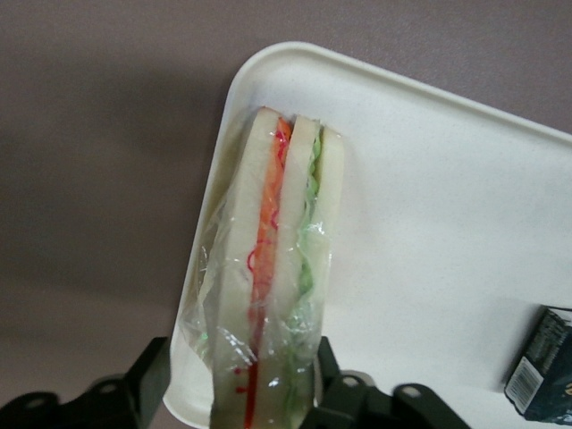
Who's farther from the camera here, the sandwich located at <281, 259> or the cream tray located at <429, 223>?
The cream tray sits farther back.
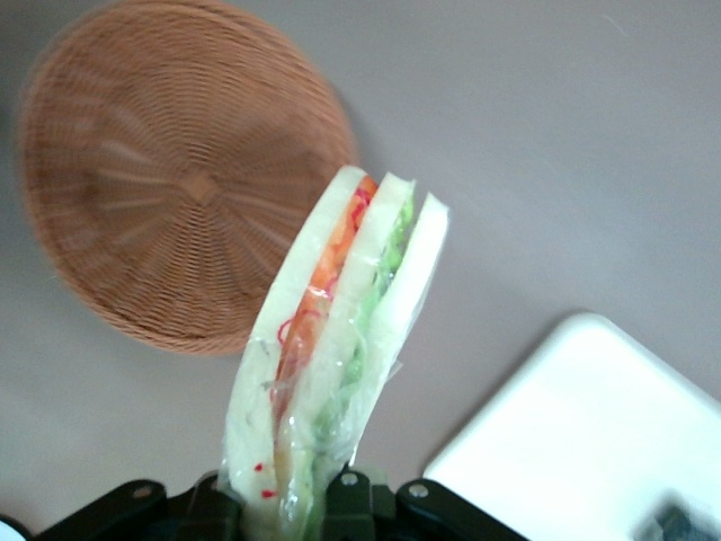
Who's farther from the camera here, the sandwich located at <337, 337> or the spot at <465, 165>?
The spot at <465, 165> sits farther back.
